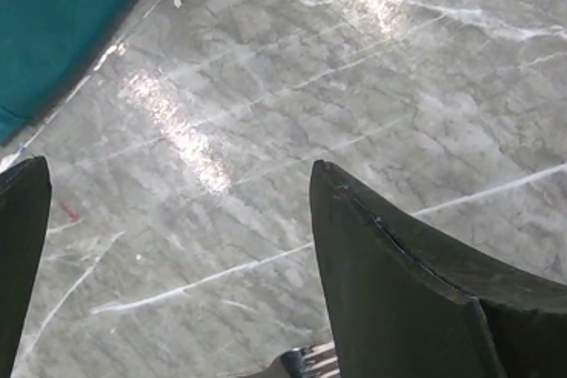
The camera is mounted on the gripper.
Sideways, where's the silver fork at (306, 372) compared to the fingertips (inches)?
It's 2.3 in to the right.

